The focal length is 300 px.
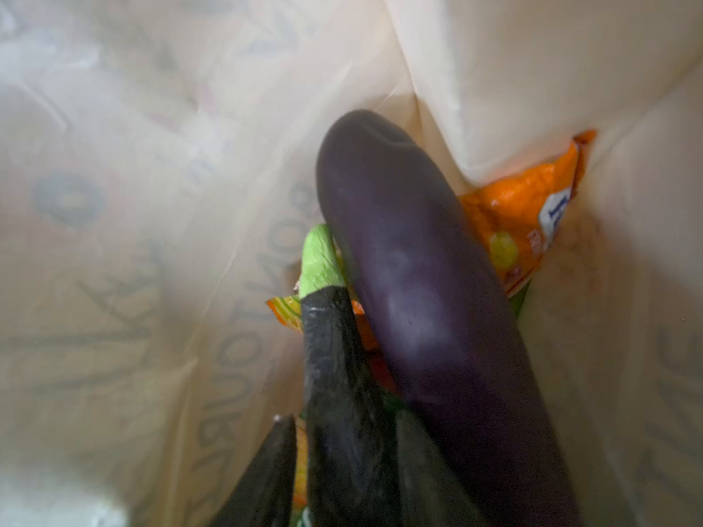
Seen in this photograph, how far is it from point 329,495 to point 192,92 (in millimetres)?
110

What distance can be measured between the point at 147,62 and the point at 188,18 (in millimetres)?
15

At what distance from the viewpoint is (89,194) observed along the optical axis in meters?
0.087

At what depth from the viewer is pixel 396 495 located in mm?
69

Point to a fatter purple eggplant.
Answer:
[419,296]

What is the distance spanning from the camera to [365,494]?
68 mm

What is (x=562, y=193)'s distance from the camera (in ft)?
0.362

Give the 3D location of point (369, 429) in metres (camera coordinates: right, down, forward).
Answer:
(0.004, 0.039, 0.076)

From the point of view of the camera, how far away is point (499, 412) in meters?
0.075

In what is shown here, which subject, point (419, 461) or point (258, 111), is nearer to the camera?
point (419, 461)

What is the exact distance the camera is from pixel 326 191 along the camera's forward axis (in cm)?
10.1

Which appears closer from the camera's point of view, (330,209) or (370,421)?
(370,421)

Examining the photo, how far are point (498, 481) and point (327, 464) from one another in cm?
4.3

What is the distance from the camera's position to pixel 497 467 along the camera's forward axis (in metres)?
0.074

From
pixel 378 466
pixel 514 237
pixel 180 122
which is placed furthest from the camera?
pixel 514 237

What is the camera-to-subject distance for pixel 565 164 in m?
0.107

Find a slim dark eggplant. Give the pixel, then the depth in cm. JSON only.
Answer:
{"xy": [337, 365], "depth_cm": 8.5}

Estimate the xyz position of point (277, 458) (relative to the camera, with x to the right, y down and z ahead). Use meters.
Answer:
(-0.018, 0.045, 0.073)

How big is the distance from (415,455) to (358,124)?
0.091 m
